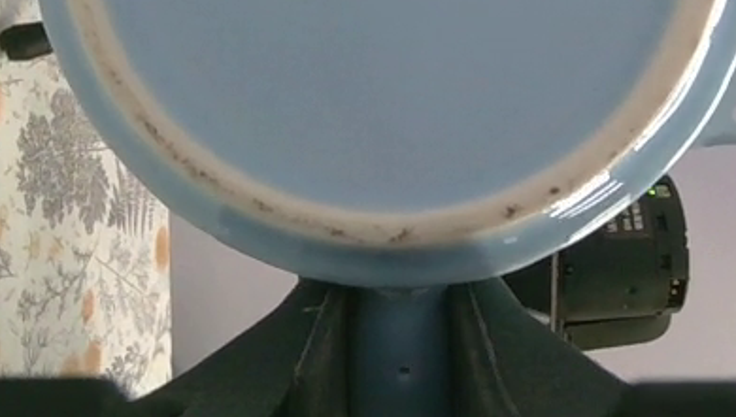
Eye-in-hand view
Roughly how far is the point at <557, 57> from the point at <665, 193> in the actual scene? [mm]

roughly 210 mm

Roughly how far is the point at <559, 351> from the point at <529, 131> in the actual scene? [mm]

roughly 31 mm

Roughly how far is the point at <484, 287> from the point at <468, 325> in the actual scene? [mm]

roughly 12 mm

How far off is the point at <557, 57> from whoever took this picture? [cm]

Maybe 10.8 cm.

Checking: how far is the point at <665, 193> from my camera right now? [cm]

Approximately 29.9 cm.

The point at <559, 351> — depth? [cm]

About 9.2 cm from the camera.

